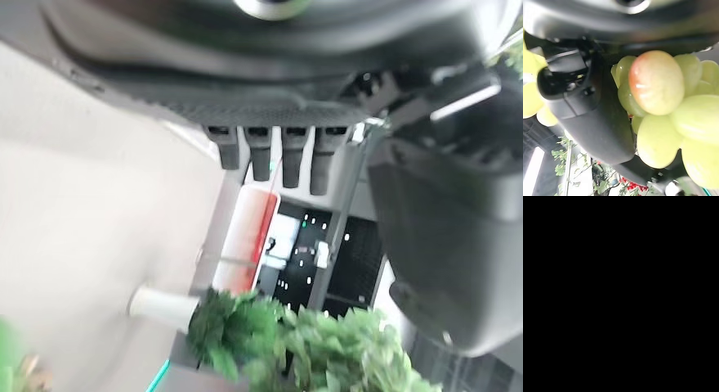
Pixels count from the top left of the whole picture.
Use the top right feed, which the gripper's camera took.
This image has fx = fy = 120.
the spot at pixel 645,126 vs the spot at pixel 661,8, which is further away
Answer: the spot at pixel 645,126
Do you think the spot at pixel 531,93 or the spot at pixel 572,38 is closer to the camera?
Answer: the spot at pixel 572,38
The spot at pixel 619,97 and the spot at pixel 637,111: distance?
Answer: 1.3 centimetres
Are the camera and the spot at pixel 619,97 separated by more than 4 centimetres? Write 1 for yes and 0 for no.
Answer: 1
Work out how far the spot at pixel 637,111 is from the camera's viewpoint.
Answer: 6.8 centimetres
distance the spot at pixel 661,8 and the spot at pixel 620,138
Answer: 6.5 centimetres
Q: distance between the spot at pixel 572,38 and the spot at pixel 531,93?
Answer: 6.5 centimetres
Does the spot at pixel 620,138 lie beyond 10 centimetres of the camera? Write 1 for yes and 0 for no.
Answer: 0
